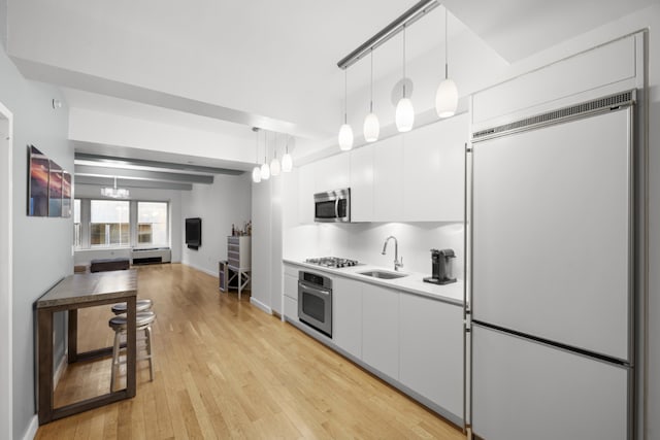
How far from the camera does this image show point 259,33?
6.94ft

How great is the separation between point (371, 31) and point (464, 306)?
1.98 m

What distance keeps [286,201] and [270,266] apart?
3.63 feet

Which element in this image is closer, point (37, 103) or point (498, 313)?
point (498, 313)

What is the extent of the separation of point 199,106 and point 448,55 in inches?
78.3

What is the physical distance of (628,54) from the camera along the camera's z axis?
1.30 m

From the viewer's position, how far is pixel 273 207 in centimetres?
457

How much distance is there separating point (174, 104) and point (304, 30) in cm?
121

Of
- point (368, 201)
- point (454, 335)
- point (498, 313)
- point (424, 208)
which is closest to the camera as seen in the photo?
point (498, 313)

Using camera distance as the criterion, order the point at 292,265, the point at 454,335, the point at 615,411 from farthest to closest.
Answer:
the point at 292,265 > the point at 454,335 > the point at 615,411

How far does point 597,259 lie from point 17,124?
325cm

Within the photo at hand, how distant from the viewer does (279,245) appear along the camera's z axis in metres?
4.40

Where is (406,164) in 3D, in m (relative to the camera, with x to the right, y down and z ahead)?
(0.71, -0.52, 2.74)

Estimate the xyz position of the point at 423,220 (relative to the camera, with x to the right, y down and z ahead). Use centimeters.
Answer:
(82, 0, 260)

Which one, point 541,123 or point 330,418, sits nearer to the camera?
point 541,123

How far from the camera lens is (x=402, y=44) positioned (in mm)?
2232

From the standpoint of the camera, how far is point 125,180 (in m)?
8.93

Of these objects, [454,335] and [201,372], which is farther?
[201,372]

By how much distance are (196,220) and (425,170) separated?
8.57m

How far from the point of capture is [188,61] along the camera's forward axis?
90.9 inches

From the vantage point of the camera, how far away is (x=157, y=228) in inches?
427

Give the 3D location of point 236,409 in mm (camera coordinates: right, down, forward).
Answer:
(-734, 1493, 2328)

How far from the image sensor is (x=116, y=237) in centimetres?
1020
